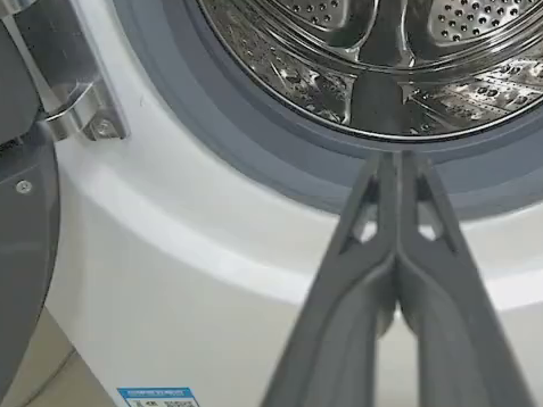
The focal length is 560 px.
[request] Camera-wise, pixel (x=274, y=326) or pixel (x=179, y=403), which is closer?
[reply] pixel (x=274, y=326)
[request] how far away is pixel (x=376, y=60) from the camera in this shot
I need it in m. A rough figure will do. Leave out the unit.
[reply] 0.73
[request] How much further from the lens than pixel (x=93, y=67) is pixel (x=92, y=307)? I need it in m. A rough figure will do. Leave out the unit.
[reply] 0.14
[request] Estimate how far from the lens pixel (x=75, y=298) is. I need it in m. A rough figure will do. Leave out the unit.
[reply] 0.48
[request] Depth of pixel (x=220, y=166) from the viewer? I need it in m. A rough figure will do. Leave out the unit.
[reply] 0.40
